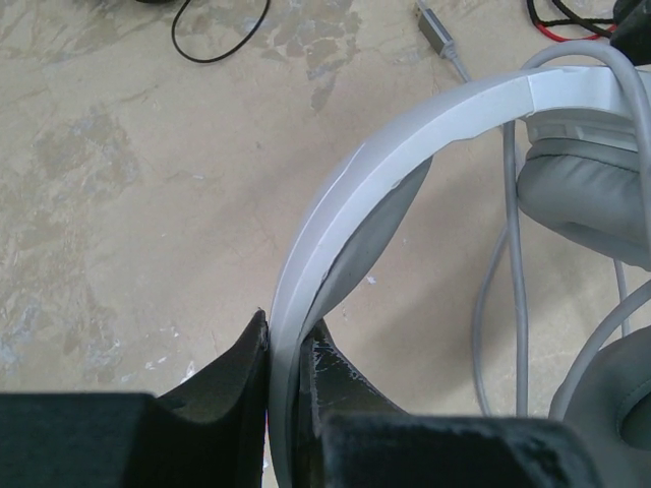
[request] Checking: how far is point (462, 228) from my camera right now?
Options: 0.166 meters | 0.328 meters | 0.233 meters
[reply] 0.328 meters
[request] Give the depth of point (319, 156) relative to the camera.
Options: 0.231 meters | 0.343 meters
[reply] 0.343 meters
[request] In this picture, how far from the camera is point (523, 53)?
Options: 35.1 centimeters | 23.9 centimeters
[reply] 35.1 centimeters
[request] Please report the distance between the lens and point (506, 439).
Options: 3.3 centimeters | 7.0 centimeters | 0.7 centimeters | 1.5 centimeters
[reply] 3.3 centimeters
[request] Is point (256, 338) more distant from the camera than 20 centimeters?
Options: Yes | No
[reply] No
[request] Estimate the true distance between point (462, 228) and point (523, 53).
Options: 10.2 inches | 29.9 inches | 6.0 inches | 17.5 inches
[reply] 6.0 inches
